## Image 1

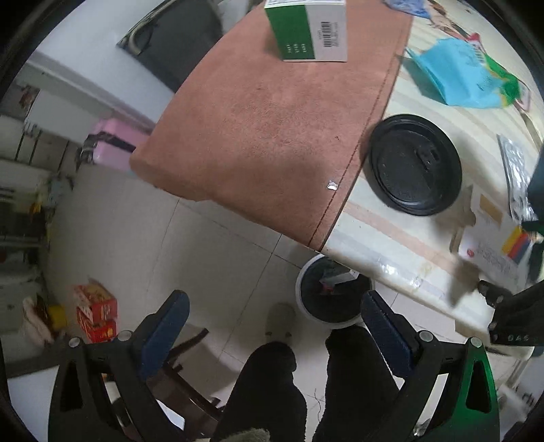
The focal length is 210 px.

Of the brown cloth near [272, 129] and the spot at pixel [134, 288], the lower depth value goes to the brown cloth near [272, 129].
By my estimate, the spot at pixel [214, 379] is 92 cm from the camera.
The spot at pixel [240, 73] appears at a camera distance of 21 cm.
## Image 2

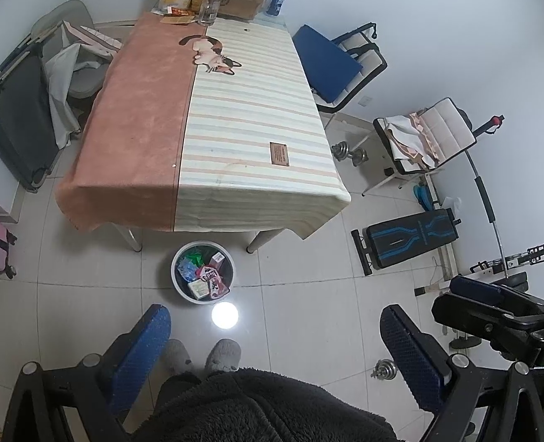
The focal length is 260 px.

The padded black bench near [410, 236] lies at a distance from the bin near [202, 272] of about 137 cm.
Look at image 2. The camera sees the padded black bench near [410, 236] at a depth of 157 cm.
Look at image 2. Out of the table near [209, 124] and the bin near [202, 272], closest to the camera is the table.
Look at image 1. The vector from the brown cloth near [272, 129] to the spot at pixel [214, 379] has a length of 122 cm.
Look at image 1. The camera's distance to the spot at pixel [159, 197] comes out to 109 cm.
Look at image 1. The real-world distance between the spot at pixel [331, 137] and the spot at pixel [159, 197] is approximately 118 cm.
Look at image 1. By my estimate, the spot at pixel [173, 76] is 67 cm from the camera.
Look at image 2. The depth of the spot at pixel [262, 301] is 120 cm.
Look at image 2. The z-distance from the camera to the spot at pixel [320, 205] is 71 cm.
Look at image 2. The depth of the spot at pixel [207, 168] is 57 cm.
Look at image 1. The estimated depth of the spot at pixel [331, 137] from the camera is 17 cm.
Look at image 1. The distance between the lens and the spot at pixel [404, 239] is 15 cm.
